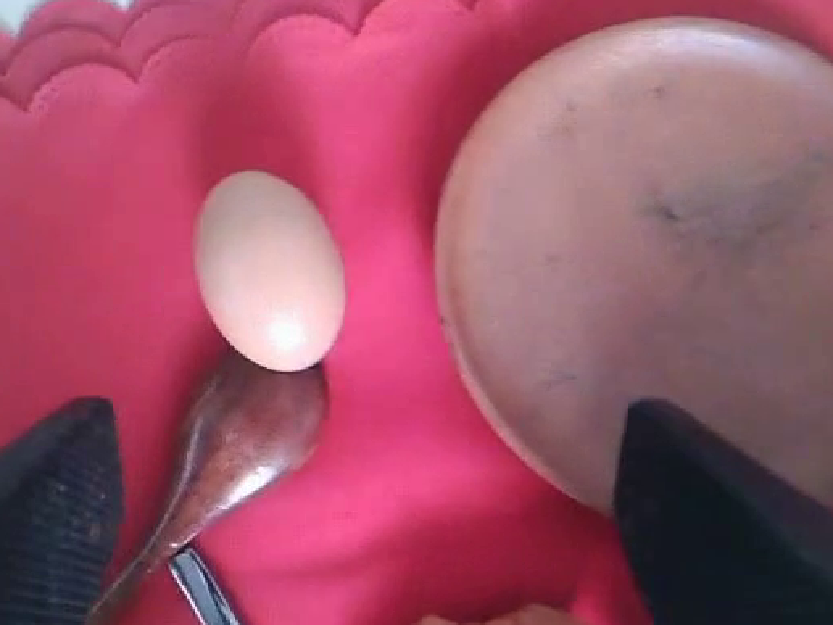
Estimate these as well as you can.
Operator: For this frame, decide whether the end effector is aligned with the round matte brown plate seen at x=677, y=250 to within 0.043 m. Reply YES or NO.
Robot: NO
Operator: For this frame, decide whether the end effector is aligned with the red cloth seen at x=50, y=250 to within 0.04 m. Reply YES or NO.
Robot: NO
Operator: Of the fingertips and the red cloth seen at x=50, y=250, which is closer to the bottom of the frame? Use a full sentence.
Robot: The fingertips are nearer the bottom of the frame than the red cloth seen at x=50, y=250.
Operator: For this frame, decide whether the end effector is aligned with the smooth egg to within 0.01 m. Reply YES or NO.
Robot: NO
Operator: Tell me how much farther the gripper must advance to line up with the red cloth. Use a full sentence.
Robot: The axial distance from the jaws to the red cloth is 0.14 m.
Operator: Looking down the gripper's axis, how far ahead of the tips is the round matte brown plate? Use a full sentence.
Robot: Counting only the direction the gripper points, the round matte brown plate is ahead of the jaw tips by 0.12 m.
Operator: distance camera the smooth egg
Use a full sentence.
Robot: From where the picture was taken, the smooth egg is about 0.21 m away.
